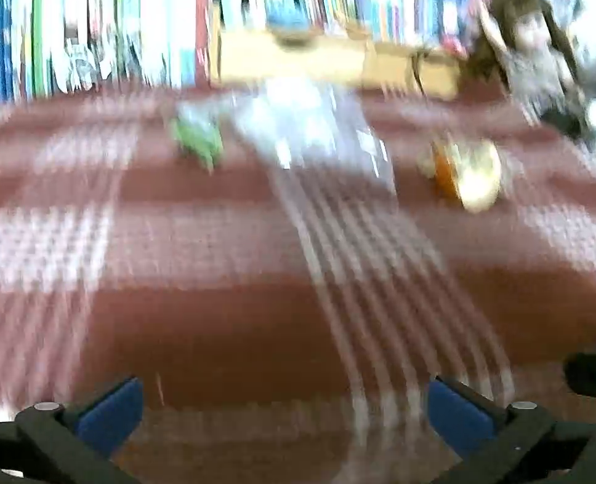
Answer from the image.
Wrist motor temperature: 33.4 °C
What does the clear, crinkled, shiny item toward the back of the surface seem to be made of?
Clear plastic
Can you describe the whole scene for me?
A surface covered in a dark red cloth with pale stripes fills most of the view, with a few small items lying toward its far side. Behind it are a row of books and some light wooden furniture, and the two fingers of a gripper show at the bottom. The picture is rather blurry.
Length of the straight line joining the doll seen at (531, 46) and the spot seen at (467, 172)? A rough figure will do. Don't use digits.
Forty-four centimetres.
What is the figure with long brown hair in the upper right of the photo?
It looks like a doll.
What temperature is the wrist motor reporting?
The wrist motor is reporting 33.4 °C.
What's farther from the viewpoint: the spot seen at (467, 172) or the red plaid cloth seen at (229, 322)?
The spot seen at (467, 172).
